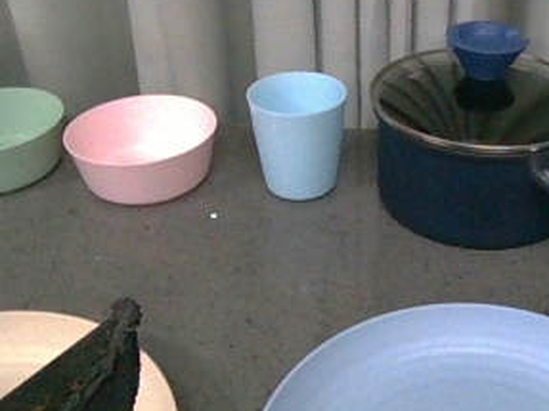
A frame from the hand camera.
1. How much distance lies between pixel (x=197, y=106) and pixel (x=71, y=37), point to point? (Unit: centimetres) Digits only.
15.3
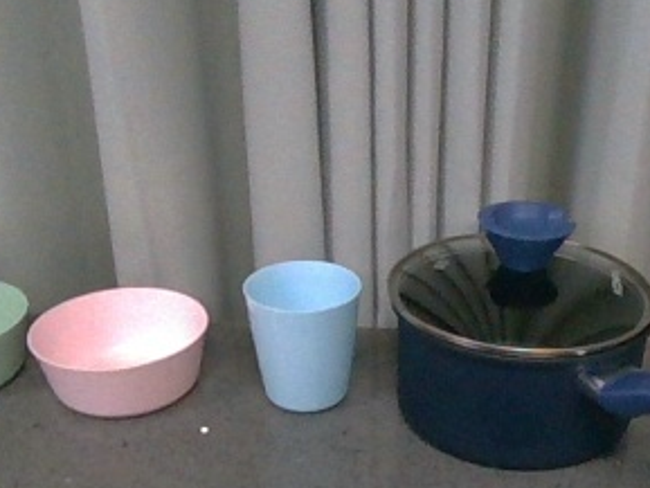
2. How much distance lies between pixel (x=196, y=12) and pixel (x=151, y=484), point to point? (Unit: centimetres) Digits only.
32.8
